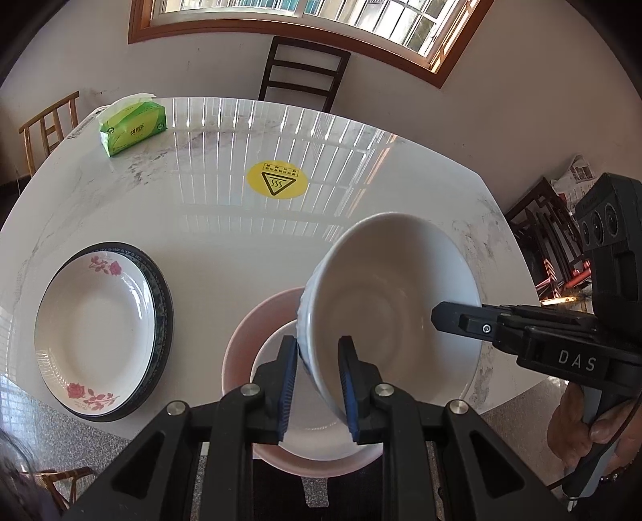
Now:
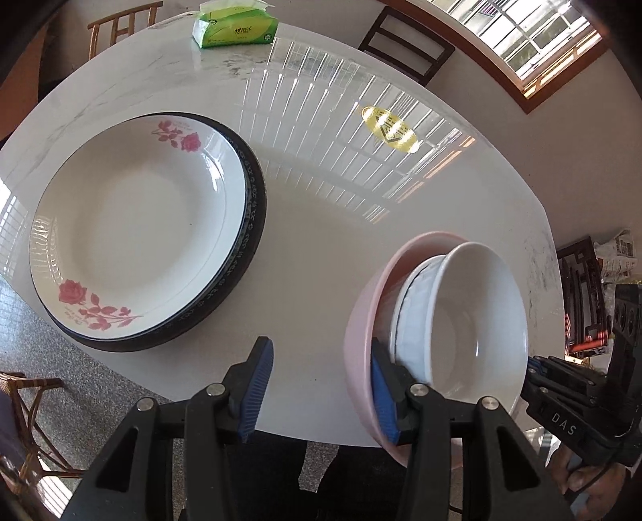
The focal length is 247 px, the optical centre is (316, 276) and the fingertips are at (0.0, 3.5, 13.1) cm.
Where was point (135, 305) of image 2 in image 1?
[114, 390]
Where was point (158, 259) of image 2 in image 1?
[120, 357]
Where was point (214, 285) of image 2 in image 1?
[153, 367]
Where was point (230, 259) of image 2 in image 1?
[155, 349]
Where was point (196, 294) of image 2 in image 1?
[142, 375]
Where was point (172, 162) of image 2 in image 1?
[109, 286]
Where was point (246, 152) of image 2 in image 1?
[151, 265]
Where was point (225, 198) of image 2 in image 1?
[145, 306]
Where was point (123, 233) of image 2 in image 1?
[95, 344]
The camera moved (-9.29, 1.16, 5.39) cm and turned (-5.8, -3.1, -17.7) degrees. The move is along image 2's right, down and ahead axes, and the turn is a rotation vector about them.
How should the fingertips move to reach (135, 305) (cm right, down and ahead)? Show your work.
In image 1: (114, 390)
Lens distortion: too large to triangulate
Depth ≈ 12.0 cm
Right of the camera ≈ -11.1 cm
Down from the camera ≈ 1.7 cm
From the fingertips = (right, down, depth) − fingertips = (-11.1, 1.7, 12.0) − (0.0, 3.5, 13.1) = (-11.1, -1.8, -1.1) cm
Would closing now pinch that exact spot? no
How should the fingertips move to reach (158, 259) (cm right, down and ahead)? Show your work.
In image 1: (120, 357)
Lens distortion: too large to triangulate
Depth ≈ 13.8 cm
Right of the camera ≈ -10.4 cm
Down from the camera ≈ -1.2 cm
From the fingertips = (right, down, depth) − fingertips = (-10.4, -1.2, 13.8) − (0.0, 3.5, 13.1) = (-10.4, -4.7, 0.7) cm
Would closing now pinch that exact spot? no
